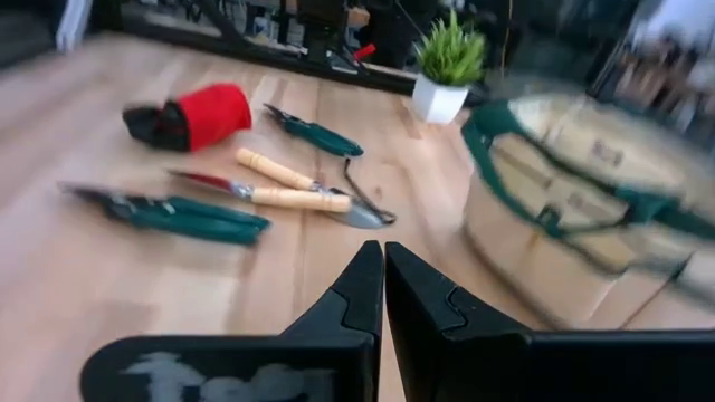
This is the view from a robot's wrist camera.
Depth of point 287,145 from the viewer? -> About 44.5cm from the camera.
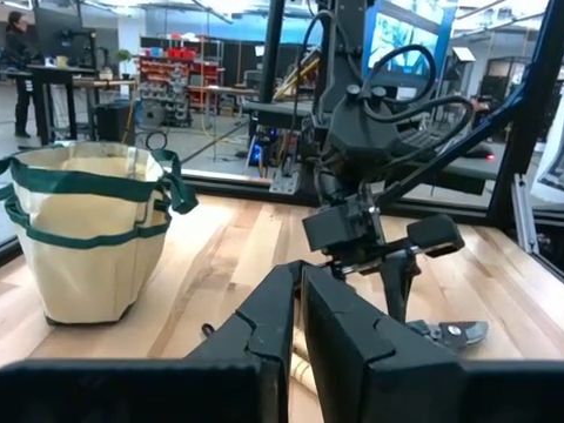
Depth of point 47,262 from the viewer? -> About 32.3cm from the camera.
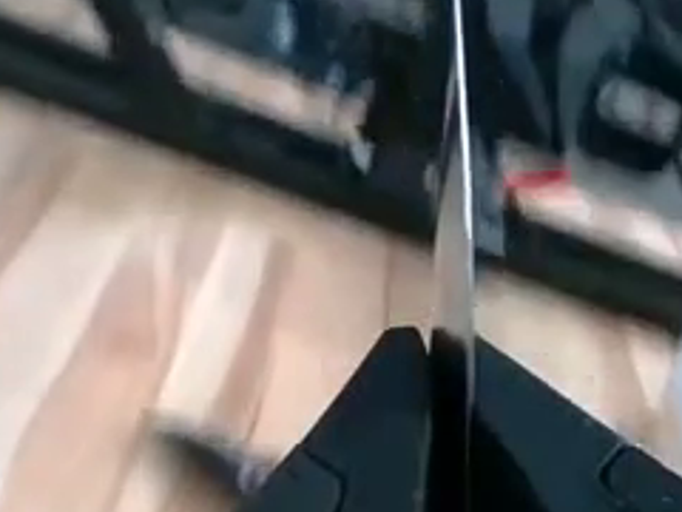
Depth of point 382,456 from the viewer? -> About 7.4cm from the camera.
